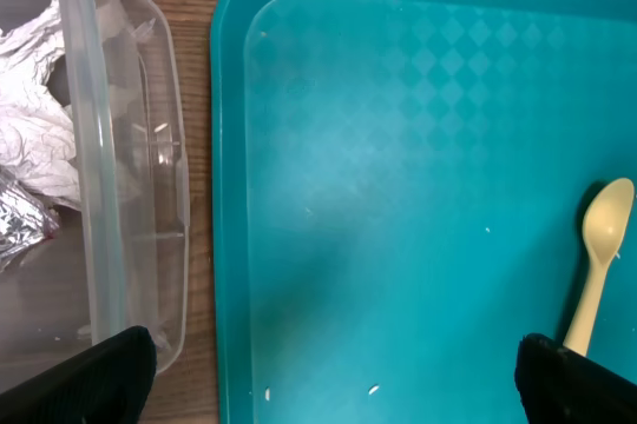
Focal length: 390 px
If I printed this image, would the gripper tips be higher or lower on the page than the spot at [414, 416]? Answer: In the image, the gripper tips appear higher than the spot at [414, 416].
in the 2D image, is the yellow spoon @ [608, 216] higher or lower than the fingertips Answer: In the 2D image, the yellow spoon @ [608, 216] appears higher than the fingertips.
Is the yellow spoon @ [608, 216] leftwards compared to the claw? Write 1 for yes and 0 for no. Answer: 0
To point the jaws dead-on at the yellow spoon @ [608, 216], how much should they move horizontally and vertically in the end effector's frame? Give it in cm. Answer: It's 17.1 cm to the right and 3.5 cm down.
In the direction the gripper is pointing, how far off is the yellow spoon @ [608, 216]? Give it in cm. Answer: Something like 14.4 cm.
